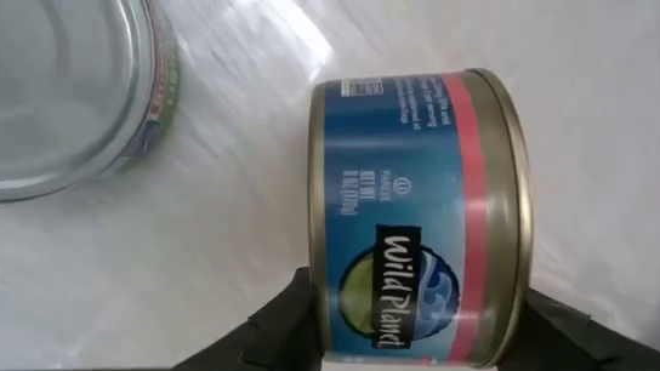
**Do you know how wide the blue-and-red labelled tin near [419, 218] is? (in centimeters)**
5

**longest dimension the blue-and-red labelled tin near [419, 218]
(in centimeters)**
7

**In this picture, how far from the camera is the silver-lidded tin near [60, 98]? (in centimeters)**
10

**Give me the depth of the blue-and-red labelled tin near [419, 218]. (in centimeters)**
8

